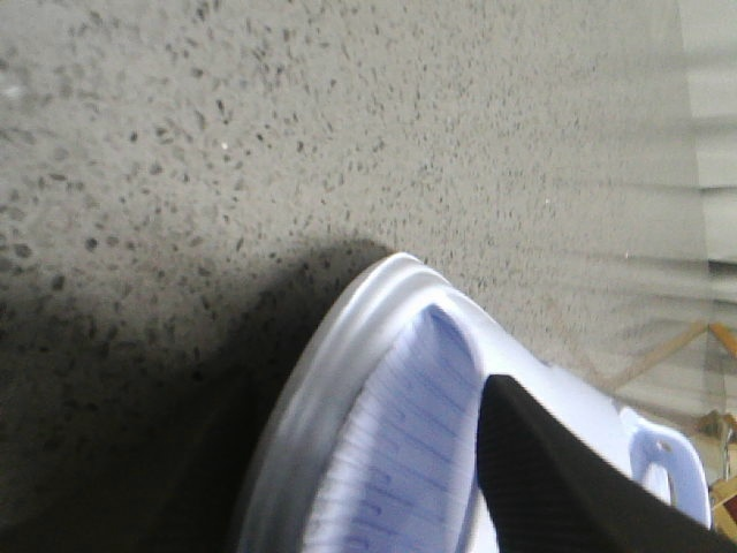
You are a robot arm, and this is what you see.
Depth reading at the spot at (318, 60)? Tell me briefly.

The spot at (318, 60) sits about 13.9 centimeters away.

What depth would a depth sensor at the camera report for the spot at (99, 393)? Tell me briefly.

Depth: 10.3 centimeters.

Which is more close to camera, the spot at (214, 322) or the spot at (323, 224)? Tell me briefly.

The spot at (214, 322) sits closer.

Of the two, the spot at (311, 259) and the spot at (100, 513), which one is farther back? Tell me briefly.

The spot at (311, 259), by depth.

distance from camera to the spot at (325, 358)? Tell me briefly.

I'd say 12.2 centimeters.

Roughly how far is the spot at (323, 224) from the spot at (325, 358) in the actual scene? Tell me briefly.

Close to 3.9 centimeters.

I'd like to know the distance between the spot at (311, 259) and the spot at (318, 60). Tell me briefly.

Roughly 4.9 centimeters.

